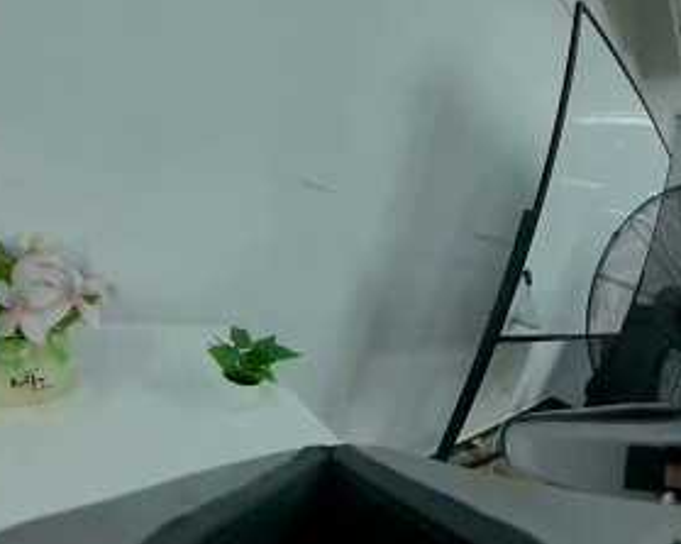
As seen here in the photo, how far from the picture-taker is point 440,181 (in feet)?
3.467

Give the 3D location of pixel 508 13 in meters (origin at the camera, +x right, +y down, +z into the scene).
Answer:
(0.595, -0.897, 1.071)

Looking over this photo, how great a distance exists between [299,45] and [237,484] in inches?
31.11

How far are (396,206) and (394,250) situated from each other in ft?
0.403

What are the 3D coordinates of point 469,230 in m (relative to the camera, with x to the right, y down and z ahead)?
(0.442, -0.141, 1.221)

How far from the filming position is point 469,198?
1.175 m

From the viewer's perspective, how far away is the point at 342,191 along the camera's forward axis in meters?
0.848

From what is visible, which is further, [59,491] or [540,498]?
[59,491]

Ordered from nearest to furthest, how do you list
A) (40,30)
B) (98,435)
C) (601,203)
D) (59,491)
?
(59,491)
(98,435)
(40,30)
(601,203)

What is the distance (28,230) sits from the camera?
1.565ft

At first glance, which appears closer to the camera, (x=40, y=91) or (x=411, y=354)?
(x=40, y=91)

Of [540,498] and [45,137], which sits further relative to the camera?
[45,137]

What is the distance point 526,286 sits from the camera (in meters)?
0.869

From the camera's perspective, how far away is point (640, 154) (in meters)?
1.209

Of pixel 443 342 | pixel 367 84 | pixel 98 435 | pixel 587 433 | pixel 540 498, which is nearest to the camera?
pixel 540 498

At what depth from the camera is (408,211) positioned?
3.300ft

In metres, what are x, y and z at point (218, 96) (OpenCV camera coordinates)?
(-0.221, -0.322, 0.612)

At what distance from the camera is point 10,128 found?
421mm

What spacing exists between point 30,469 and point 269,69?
72.2cm

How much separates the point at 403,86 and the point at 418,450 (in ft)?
4.594

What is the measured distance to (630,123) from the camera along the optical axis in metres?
1.085

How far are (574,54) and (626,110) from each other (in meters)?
0.471

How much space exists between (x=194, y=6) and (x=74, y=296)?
54.7 centimetres
